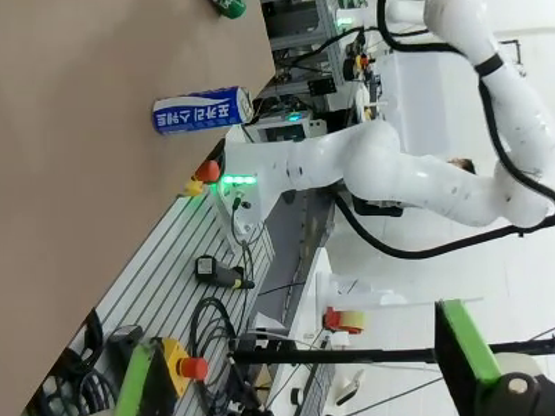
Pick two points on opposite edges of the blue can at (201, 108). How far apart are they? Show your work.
Real size ≈ 5.1 cm
Endpoints: (199, 93), (205, 128)
Size in the image = √((205 − 199)² + (128 − 93)²) = 36 px
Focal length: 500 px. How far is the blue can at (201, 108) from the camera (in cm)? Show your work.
Depth = focal length × real size / size in the image = 500 × 5.1 / 36 = 70.8 cm
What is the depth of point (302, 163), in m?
1.25
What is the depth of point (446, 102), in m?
3.73
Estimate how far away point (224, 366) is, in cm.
108.8
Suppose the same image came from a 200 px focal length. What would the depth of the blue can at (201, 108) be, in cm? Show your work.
Depth = focal length × real size / size in the image = 200 × 5.1 / 36 = 28.3 cm
